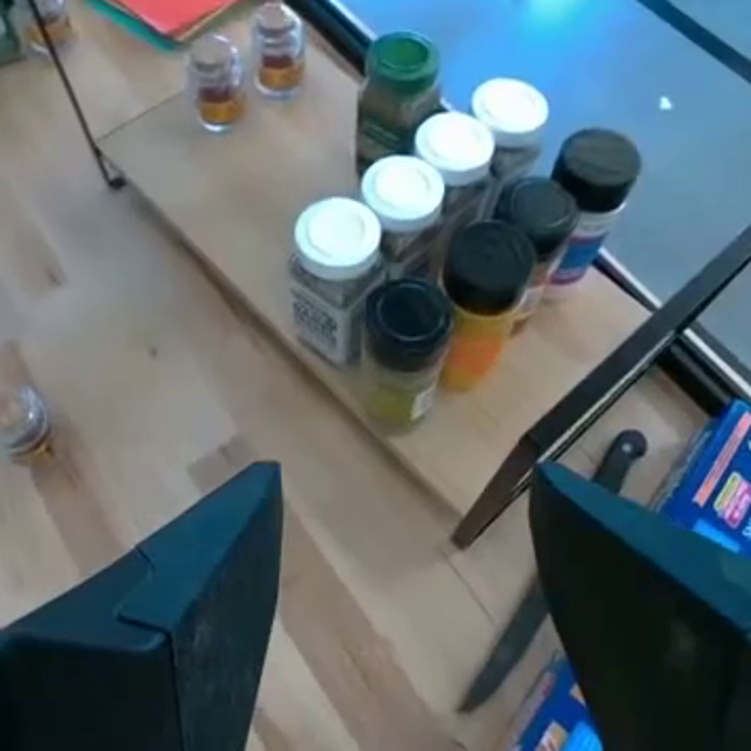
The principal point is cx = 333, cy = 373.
The green lid's position minus the fingertip position, in camera axes x right, y down, z forward, units of centimeters: what is it?
=> (2.6, -21.3, 31.0)
